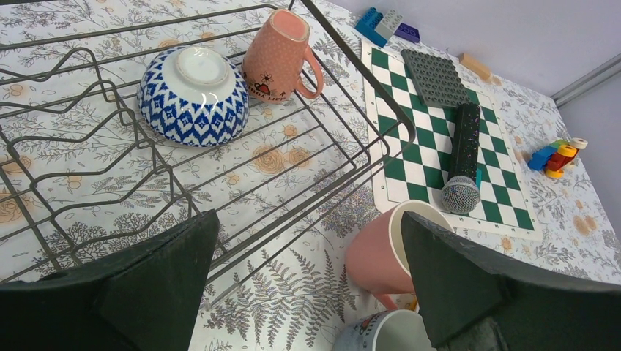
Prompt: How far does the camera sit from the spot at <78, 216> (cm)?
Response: 27.5 cm.

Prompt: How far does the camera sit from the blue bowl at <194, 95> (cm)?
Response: 29.4 cm.

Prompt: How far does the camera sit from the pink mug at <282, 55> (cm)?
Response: 32.9 cm.

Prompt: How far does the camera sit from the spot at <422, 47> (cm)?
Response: 64.5 cm.

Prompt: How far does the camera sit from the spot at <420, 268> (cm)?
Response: 12.2 cm.

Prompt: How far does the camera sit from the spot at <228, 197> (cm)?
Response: 33.8 cm.

